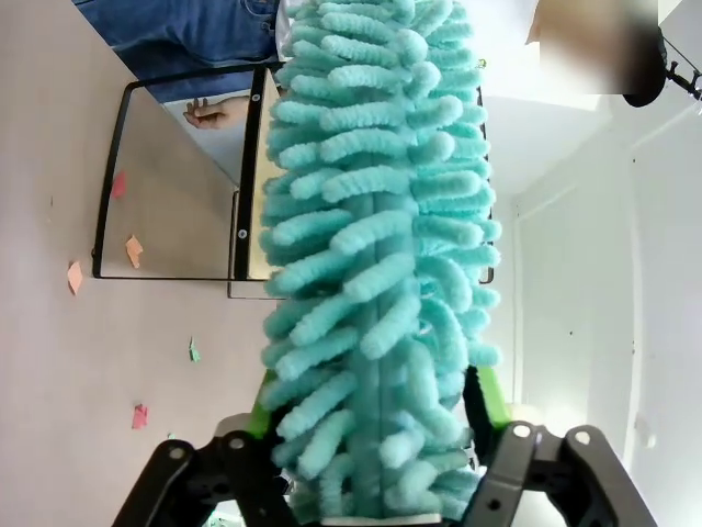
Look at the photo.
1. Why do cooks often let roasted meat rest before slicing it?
Resting helps the meat hold on to its juices when it is cut.
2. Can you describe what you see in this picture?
A fluffy teal duster is held up close between black and green gripper jaws, with a black-framed mirror-like panel, small scraps of coloured paper on a pale surface, and part of a person in jeans behind it.
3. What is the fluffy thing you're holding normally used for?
It is normally used to wipe dust off surfaces.
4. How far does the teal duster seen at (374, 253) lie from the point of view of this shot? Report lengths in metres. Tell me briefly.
In camera coordinates, the teal duster seen at (374, 253) has a depth of 0.101 m.
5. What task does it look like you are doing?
Cleaning with a duster
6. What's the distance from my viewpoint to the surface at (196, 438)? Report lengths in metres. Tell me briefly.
From the lens, the surface at (196, 438) is about 0.547 m away.
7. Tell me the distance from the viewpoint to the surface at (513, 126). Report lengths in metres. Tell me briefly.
From the viewpoint of this photo, the surface at (513, 126) is 2.060 m away.
